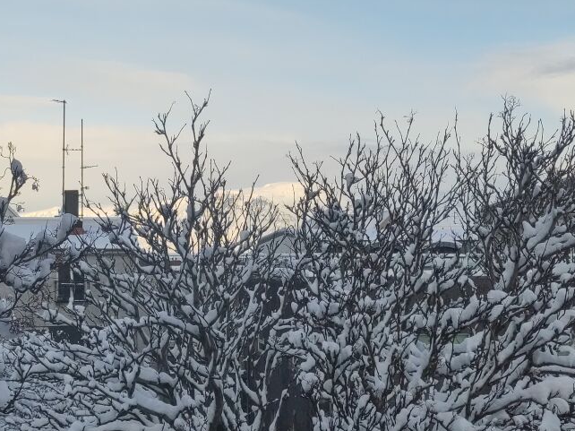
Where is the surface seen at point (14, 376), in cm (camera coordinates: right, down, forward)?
(-337, 200, 1334)

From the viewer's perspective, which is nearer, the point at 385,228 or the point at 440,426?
the point at 440,426

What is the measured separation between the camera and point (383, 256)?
37.7 feet

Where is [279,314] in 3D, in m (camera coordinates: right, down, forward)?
(-0.09, 1.10, 12.34)

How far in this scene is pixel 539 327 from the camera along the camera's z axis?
359 inches

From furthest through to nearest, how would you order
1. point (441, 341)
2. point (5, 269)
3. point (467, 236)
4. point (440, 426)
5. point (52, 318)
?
point (467, 236)
point (52, 318)
point (441, 341)
point (440, 426)
point (5, 269)

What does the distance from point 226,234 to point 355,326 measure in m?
4.71

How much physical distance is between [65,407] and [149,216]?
2659 mm

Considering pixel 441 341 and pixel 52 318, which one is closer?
pixel 441 341

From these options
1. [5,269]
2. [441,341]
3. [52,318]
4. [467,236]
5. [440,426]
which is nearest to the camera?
[5,269]

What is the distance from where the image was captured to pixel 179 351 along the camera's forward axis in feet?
39.6

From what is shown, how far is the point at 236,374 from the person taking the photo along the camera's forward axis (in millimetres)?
10944

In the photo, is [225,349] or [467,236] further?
[467,236]

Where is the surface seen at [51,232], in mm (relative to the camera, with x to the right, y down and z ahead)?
(-1321, 95, 6074)

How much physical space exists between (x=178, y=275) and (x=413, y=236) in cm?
273

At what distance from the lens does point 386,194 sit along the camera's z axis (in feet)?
48.8

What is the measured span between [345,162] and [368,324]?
7007mm

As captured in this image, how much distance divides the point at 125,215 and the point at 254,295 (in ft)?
6.16

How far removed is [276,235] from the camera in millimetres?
15873

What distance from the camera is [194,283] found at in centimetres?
1250

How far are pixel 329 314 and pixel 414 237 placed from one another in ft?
6.58

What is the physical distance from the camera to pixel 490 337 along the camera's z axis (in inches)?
376

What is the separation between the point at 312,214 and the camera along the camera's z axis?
48.7ft
